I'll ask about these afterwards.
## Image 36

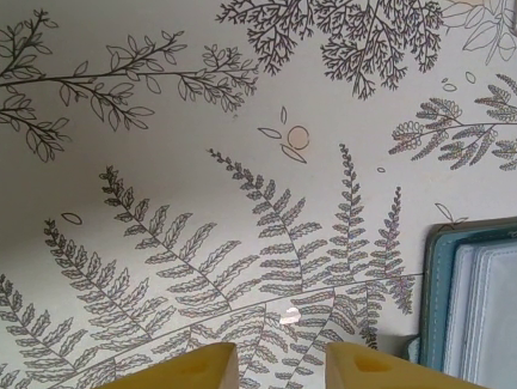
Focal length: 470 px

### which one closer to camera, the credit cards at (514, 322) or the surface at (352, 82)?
That would be the surface at (352, 82).

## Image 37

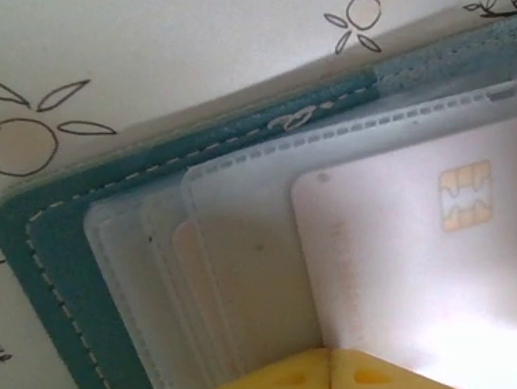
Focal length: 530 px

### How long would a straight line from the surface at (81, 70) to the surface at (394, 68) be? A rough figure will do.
Roughly 5 cm in a straight line.

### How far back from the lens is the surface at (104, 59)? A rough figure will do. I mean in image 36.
Its depth is about 12 cm.

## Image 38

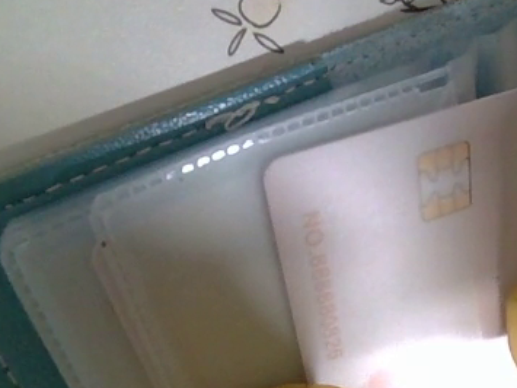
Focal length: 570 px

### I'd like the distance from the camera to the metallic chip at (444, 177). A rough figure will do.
Roughly 8 cm.

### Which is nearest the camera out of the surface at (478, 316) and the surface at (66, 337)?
The surface at (66, 337) is nearer.

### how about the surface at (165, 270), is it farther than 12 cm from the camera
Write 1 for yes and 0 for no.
0

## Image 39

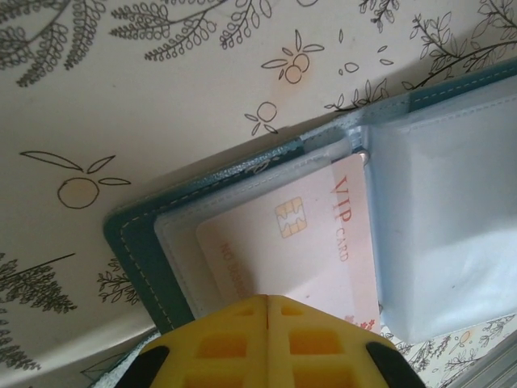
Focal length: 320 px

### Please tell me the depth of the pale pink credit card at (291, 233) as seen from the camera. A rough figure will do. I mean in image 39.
Estimated at 9 cm.

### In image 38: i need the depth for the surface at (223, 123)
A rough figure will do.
Close to 8 cm.

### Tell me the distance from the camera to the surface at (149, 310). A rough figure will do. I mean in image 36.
It's about 13 cm away.

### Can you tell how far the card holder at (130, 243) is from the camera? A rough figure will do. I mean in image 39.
Its depth is about 8 cm.

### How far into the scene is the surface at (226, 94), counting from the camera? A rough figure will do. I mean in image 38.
It's 8 cm away.

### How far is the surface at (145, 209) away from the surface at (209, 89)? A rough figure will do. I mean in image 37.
I get 2 cm.

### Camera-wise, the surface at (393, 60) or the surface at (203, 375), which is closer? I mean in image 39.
The surface at (203, 375), I think.

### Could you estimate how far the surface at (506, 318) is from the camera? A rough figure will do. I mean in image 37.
I'd estimate 9 cm.

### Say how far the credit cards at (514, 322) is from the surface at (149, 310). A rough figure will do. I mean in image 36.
Roughly 14 cm in a straight line.

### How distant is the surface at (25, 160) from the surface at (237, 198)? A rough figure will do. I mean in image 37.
3 cm

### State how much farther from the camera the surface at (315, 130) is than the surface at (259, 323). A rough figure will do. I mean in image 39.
By about 2 cm.

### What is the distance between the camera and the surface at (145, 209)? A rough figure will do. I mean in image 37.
8 cm from the camera.

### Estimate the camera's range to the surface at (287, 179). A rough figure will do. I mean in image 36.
Approximately 14 cm.

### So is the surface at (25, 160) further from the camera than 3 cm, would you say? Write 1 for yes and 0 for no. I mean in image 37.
1

